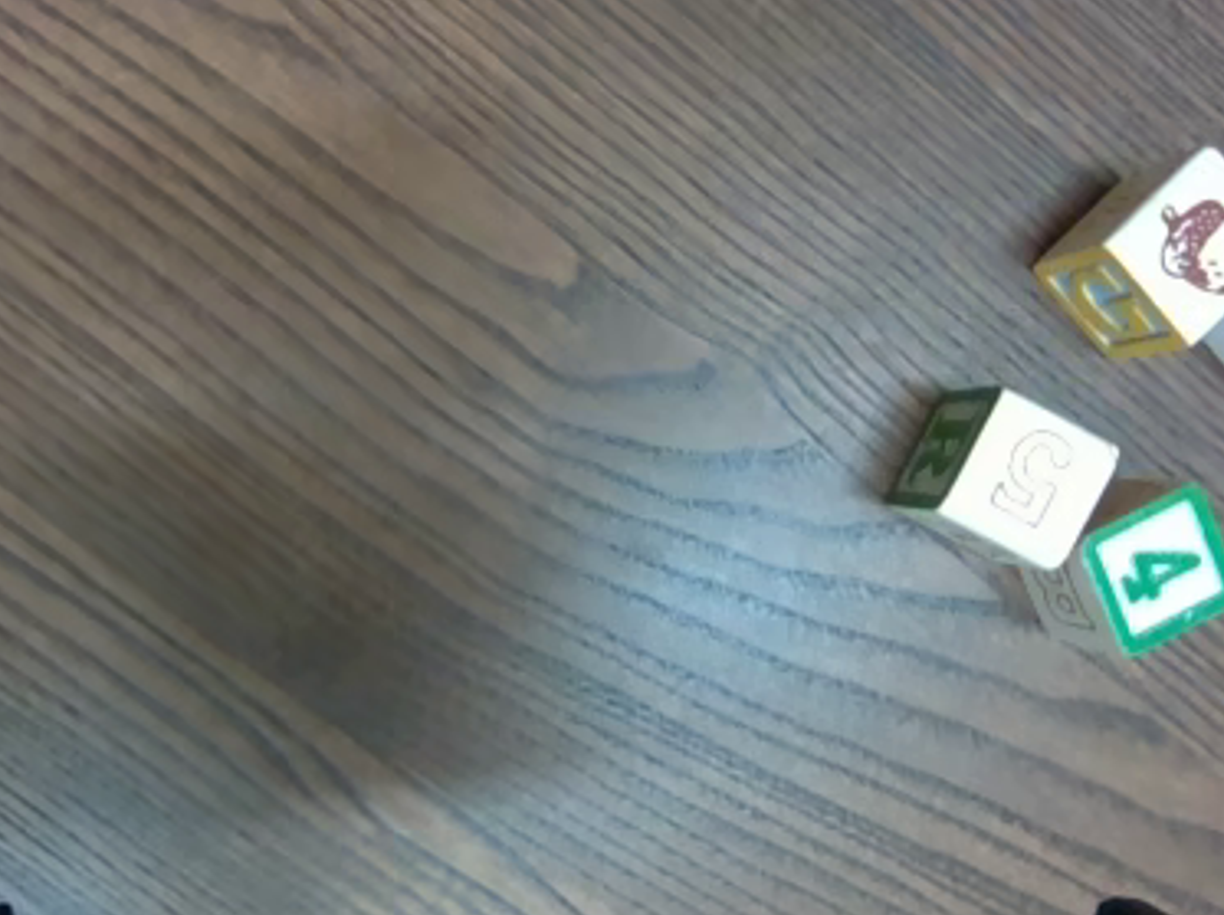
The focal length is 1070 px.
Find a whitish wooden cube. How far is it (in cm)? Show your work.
Position in the image: (1005, 477)
Edge pixels: (924, 435), (1087, 519)
Span in pixels = sqrt((1087 - 924)**2 + (519 - 435)**2) = 183 px
Actual span ~ 3.9 cm
Depth = focal length * actual span / span in pixels = 1070 * 3.9 / 183 = 22.8 cm
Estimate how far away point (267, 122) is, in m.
0.239
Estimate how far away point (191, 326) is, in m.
0.242
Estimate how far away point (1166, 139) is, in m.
0.251
